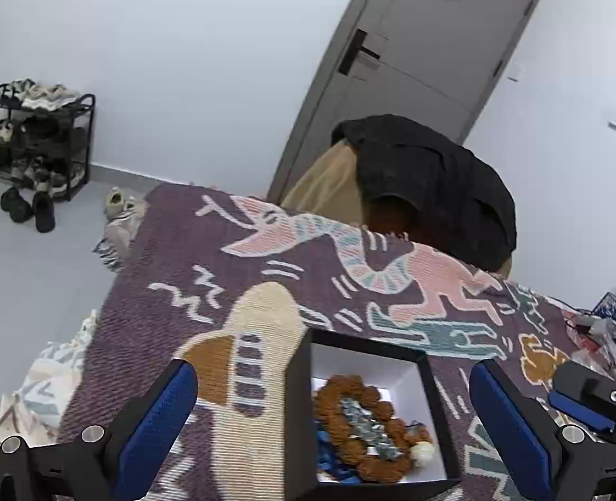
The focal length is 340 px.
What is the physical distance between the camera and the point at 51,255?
1087 millimetres

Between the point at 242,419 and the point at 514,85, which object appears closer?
the point at 242,419

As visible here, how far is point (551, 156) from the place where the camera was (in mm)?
1083

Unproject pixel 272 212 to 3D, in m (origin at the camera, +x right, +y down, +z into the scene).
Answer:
(-0.044, -0.047, 0.421)

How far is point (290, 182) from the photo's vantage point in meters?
1.733

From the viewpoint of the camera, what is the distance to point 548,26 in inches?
42.94

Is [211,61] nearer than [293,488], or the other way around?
[293,488]

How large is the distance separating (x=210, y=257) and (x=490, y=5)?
1826 mm

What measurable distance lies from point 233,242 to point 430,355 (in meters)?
0.253

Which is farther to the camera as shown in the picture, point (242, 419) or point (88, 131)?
point (88, 131)

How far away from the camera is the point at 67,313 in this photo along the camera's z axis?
3.100ft

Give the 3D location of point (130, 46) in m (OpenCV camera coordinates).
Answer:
(-0.832, -0.943, 1.196)

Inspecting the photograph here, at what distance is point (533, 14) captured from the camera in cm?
118.2

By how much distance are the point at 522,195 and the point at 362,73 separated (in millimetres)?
912

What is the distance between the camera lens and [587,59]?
886 mm

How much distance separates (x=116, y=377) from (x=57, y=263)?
4.057 ft

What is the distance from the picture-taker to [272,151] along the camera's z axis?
1632 mm

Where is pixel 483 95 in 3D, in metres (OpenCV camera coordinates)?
(0.930, -0.849, 1.509)

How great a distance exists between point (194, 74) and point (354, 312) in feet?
4.730

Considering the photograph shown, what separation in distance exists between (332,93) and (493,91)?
2.890ft

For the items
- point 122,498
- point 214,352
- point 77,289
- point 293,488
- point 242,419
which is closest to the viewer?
point 122,498

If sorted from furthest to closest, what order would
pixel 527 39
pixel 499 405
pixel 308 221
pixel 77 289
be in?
pixel 527 39
pixel 77 289
pixel 308 221
pixel 499 405

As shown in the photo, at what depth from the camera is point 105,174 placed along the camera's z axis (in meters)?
1.554
